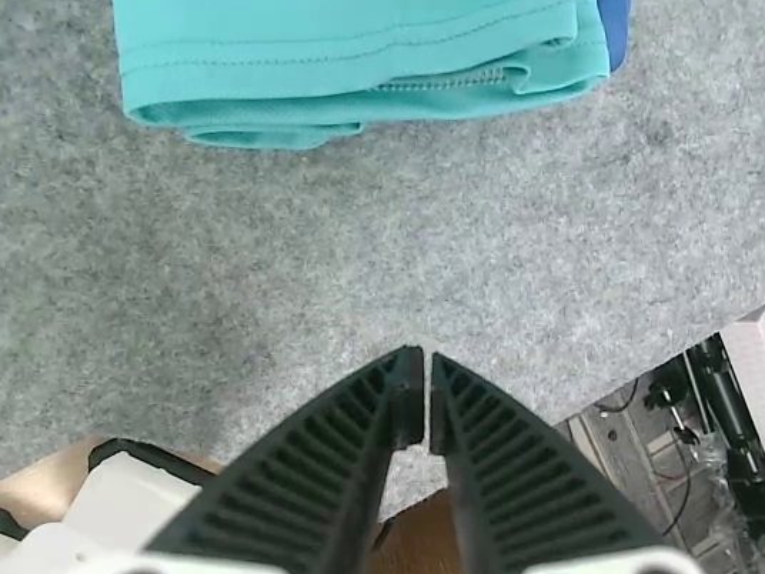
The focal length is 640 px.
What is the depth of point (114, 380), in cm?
24.9
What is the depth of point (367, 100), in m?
0.203
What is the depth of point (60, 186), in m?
0.234
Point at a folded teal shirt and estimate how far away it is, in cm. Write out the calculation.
Position in the image: (343, 19)
Edge pixels: (116, 34), (627, 34)
Span in the image = 627 - 116 = 511 px
Physical span ~ 16.3 cm
Depth = focal length * physical span / span in the image = 640 * 16.3 / 511 = 20.4 cm
